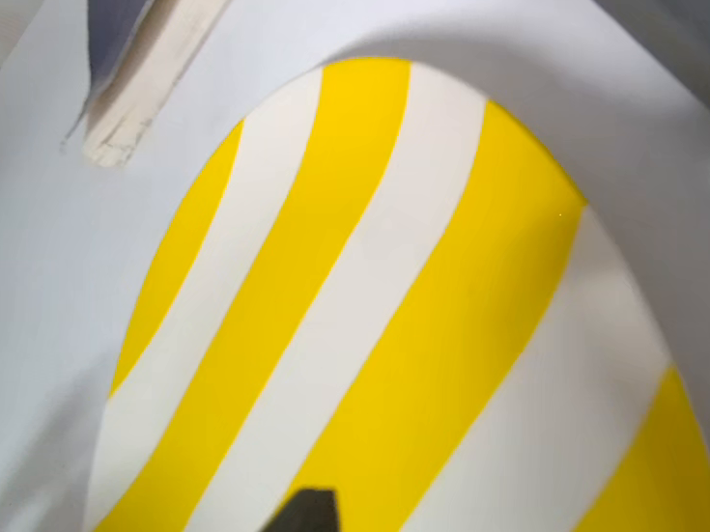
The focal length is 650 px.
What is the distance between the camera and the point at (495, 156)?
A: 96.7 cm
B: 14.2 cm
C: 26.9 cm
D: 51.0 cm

B

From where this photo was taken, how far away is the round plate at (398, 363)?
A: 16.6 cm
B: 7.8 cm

A

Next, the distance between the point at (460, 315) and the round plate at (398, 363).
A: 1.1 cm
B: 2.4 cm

B

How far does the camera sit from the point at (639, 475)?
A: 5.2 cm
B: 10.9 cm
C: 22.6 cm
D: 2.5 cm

B

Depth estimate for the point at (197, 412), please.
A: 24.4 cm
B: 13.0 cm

A

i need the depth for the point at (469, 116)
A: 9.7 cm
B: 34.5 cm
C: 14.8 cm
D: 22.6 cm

C

